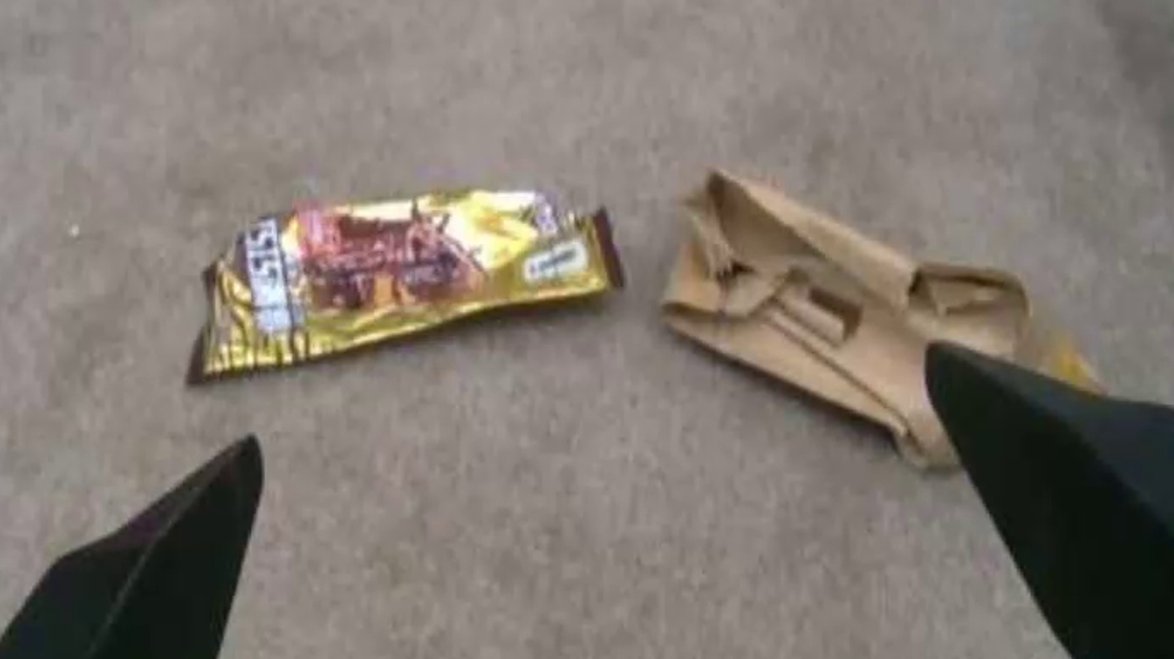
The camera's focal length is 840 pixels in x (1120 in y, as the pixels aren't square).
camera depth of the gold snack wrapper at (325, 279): 396 millimeters
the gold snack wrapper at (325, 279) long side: 190 millimeters
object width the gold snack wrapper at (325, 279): 64 millimeters
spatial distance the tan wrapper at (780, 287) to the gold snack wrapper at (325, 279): 207 millimeters
